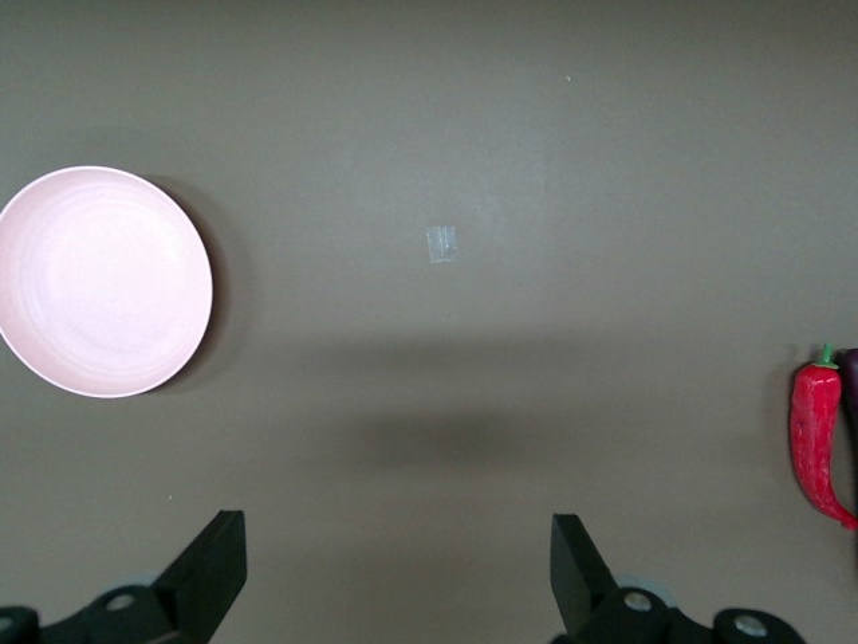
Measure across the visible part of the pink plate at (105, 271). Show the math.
True size: about 20.0 cm
Edges: (106, 168), (106, 397)
Size in the image = 397 - 168 = 229 px
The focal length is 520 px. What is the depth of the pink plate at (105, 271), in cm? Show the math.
Depth = focal length * true size / size in the image = 520 * 20.0 / 229 = 45.4 cm
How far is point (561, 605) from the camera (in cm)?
13.8
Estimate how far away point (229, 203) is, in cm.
45.6
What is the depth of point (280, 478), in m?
0.486
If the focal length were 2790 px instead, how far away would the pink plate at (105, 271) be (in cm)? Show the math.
Depth = focal length * true size / size in the image = 2790 * 20.0 / 229 = 243.7 cm
